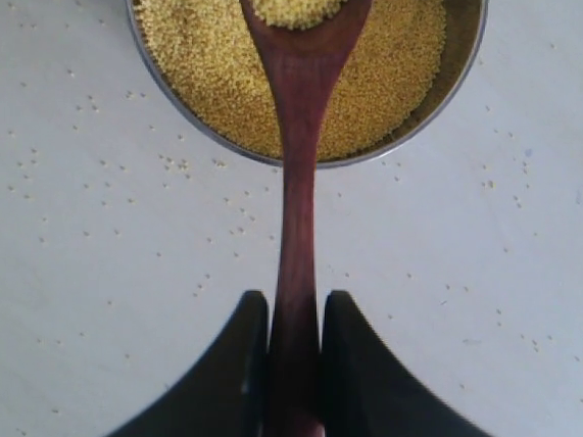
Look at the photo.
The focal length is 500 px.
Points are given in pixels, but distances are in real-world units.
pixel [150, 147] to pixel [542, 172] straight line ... 208 mm.
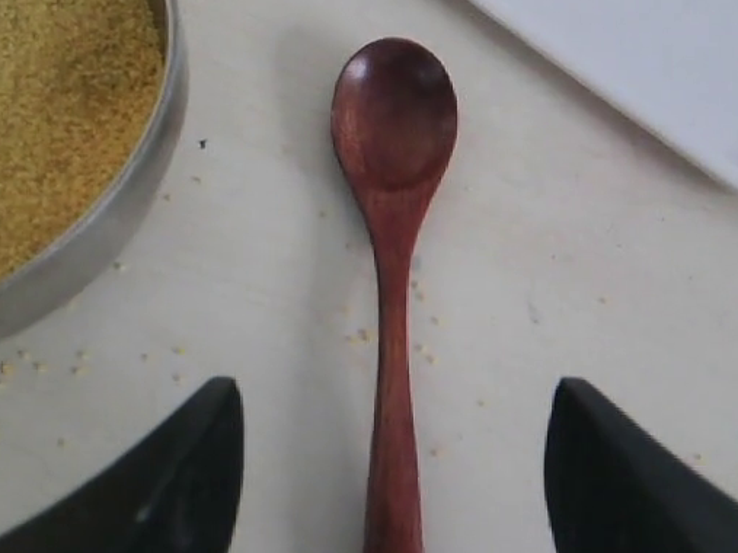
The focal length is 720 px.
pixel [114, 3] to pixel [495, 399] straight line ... 147 mm.
